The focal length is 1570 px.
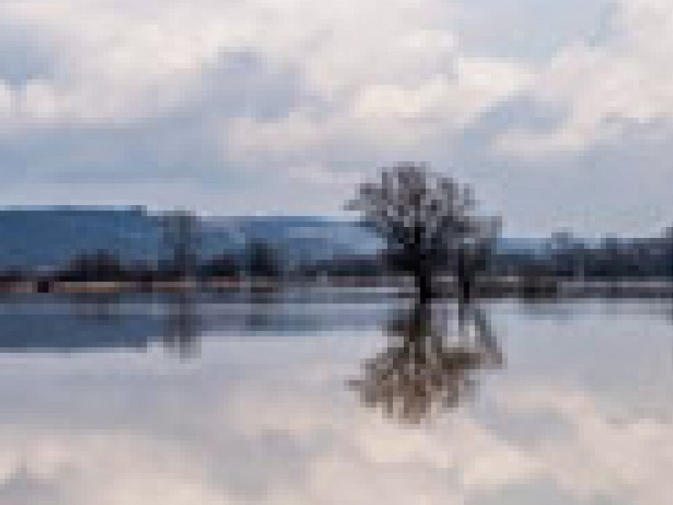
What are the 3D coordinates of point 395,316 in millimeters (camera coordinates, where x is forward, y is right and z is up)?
(71444, 2681, -2898)

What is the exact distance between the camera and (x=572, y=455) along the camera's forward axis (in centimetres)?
2016

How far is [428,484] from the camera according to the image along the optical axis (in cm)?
1782

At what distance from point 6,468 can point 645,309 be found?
62.3m

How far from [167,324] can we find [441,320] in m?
11.5

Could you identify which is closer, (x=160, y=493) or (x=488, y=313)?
(x=160, y=493)

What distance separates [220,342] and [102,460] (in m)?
29.7

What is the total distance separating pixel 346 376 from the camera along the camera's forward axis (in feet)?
113

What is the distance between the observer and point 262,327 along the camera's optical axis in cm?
6120

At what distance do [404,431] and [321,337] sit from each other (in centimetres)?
2980

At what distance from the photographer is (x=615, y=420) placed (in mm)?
24300

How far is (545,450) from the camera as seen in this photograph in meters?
20.8

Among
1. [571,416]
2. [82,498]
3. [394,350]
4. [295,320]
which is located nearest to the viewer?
[82,498]

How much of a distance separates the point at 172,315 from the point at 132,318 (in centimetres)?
355

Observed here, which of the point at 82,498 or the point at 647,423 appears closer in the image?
the point at 82,498

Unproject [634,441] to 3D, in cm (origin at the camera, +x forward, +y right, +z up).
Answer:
(2158, 407, -258)

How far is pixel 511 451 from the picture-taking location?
2071 cm

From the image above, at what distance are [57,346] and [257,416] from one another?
24.1m

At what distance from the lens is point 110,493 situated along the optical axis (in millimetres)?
17558

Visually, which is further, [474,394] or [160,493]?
[474,394]

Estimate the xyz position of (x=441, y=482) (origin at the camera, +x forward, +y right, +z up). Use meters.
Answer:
(17.98, 1.20, -2.62)

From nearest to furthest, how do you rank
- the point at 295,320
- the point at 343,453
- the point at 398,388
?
the point at 343,453 < the point at 398,388 < the point at 295,320

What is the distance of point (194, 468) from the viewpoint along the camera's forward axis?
64.0 ft
